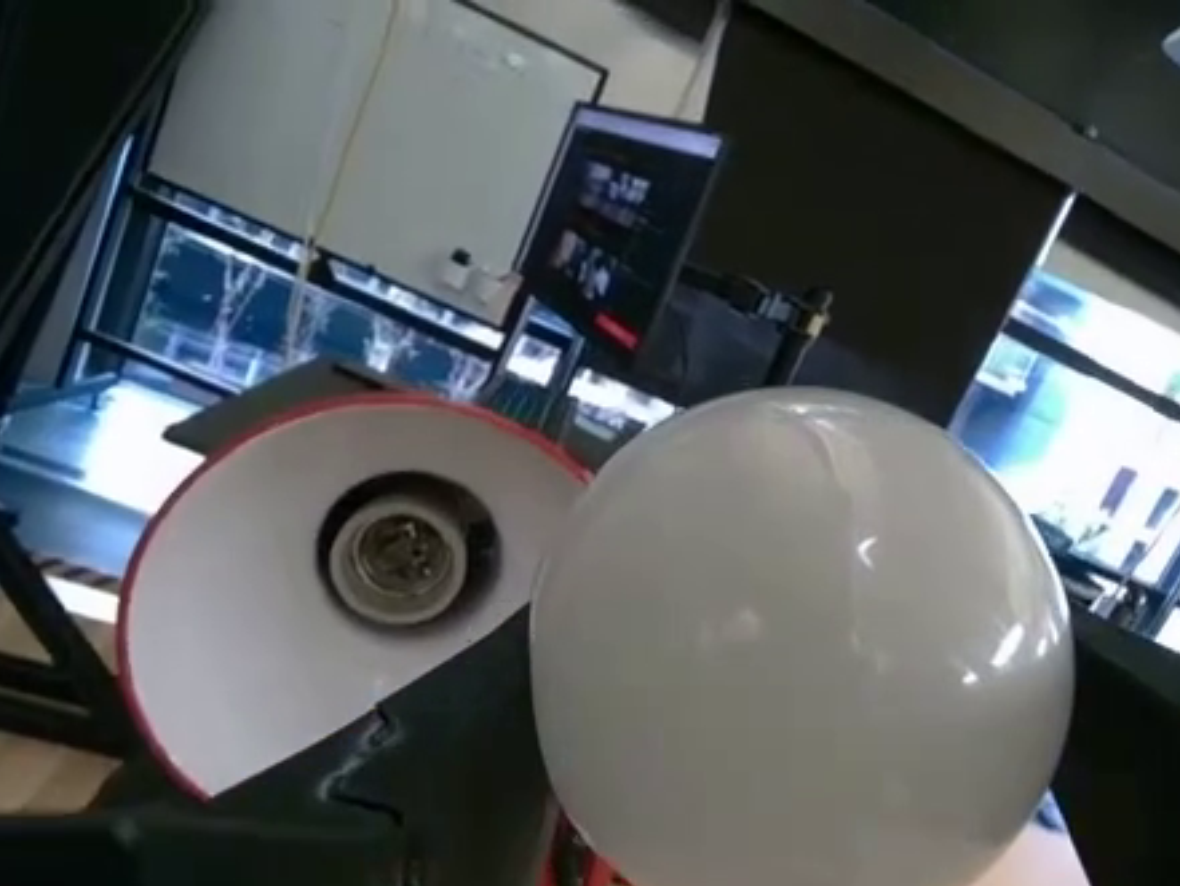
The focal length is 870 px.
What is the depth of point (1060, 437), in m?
3.927
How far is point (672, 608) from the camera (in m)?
0.080
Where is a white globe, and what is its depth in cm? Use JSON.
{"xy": [804, 651], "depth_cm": 7.8}
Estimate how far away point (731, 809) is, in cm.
7.9
